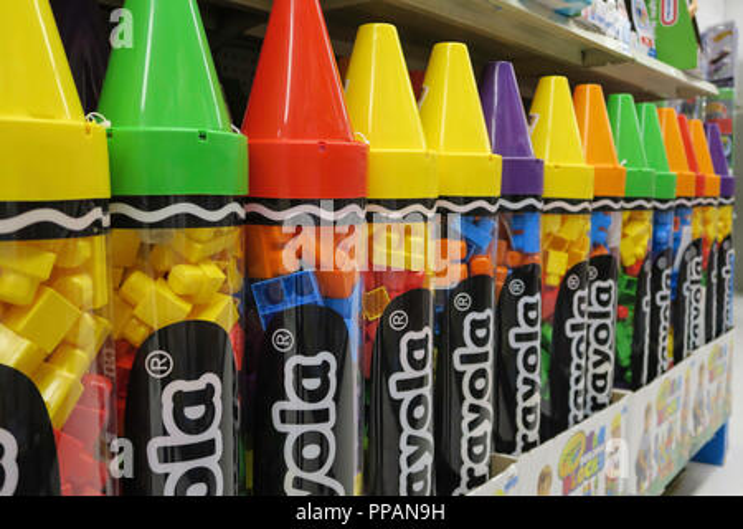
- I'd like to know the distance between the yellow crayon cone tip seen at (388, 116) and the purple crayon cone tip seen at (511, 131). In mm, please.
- 257 millimetres
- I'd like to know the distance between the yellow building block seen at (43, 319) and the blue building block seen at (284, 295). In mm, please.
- 255 millimetres
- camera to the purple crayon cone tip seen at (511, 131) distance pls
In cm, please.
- 134.7 centimetres
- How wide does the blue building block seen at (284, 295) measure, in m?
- 0.032 metres
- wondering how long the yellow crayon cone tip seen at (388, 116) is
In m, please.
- 0.194 metres
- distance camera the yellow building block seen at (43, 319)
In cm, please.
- 88.7 centimetres
